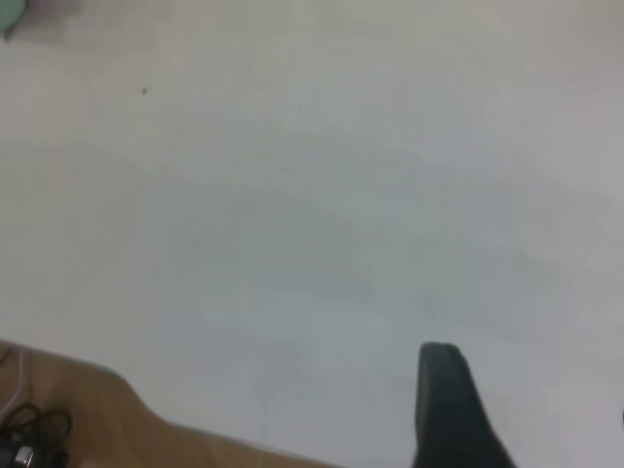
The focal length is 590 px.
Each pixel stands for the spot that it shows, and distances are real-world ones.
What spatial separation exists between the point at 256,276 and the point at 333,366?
0.309ft

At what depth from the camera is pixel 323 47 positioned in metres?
0.579

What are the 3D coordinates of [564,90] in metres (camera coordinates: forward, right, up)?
(0.548, 0.236, 0.137)

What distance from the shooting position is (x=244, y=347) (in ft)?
1.465

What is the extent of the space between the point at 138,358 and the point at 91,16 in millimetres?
364

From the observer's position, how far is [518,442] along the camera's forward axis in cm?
41.3

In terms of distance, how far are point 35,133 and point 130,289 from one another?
0.607 feet

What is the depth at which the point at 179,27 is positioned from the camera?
59.4 cm

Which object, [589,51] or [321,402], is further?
[589,51]

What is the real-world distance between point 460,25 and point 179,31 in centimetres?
27.6

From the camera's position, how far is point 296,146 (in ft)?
1.732

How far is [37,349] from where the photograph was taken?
0.452 metres

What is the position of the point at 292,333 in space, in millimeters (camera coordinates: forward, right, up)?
(451, -11, -72)

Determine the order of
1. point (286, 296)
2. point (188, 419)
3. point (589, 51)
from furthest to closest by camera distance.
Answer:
point (589, 51) → point (286, 296) → point (188, 419)

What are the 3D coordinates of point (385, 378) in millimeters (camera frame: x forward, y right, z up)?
(434, 58, -102)

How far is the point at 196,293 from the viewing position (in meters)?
0.467

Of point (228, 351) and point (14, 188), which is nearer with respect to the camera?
point (228, 351)

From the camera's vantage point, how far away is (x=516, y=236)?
483mm

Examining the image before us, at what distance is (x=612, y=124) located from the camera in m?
0.530

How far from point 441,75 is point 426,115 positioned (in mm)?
49

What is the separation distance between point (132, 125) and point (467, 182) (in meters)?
0.303

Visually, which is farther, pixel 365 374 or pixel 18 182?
pixel 18 182

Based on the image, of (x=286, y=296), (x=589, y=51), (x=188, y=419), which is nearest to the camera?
(x=188, y=419)
